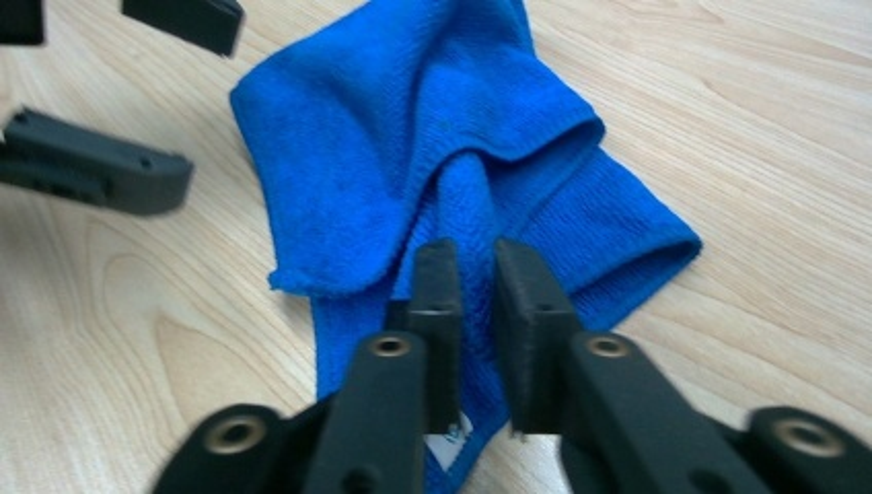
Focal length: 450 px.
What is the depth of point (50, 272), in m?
0.180
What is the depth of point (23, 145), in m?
0.106
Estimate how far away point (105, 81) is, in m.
0.260
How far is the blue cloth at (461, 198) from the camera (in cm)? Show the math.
Actual size ≈ 12.0 cm
Endpoints: (313, 310), (586, 105)
Size in pixels = √((586 - 313)² + (310 - 105)²) = 341 px
Depth = focal length × actual size / size in pixels = 450 × 12.0 / 341 = 15.8 cm
